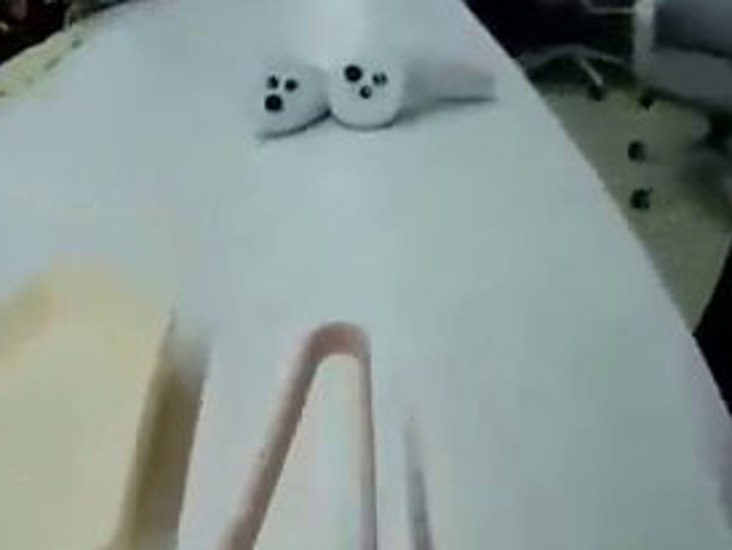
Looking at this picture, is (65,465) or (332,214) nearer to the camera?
(65,465)

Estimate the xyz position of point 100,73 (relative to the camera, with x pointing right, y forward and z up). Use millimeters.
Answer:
(-417, 801, 339)

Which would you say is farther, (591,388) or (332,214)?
(332,214)

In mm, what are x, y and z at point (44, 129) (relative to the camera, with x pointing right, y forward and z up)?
(-415, 642, 207)

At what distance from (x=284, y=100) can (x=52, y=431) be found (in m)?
0.305

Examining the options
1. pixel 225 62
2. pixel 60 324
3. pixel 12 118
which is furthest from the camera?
pixel 12 118

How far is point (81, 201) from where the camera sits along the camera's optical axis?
0.434m

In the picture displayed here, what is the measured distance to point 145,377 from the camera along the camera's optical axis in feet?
0.787

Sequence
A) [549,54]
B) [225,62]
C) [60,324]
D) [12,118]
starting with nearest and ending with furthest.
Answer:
[60,324] → [225,62] → [12,118] → [549,54]

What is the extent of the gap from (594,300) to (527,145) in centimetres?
16.4

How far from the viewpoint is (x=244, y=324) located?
28.1 centimetres

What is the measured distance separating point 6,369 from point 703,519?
352mm

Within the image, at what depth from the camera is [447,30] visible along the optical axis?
2.077ft

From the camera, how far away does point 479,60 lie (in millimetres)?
541

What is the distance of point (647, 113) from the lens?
1952mm

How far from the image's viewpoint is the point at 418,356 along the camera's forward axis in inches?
9.79

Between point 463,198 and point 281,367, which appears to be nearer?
point 281,367

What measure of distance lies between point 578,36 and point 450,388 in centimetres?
239.0

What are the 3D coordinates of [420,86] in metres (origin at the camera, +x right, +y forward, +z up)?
(0.043, 0.434, 0.151)

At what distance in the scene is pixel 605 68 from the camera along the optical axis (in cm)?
229.2

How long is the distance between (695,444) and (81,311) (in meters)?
0.307

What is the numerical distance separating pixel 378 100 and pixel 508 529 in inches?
13.25

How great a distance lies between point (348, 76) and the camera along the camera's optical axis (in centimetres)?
43.6
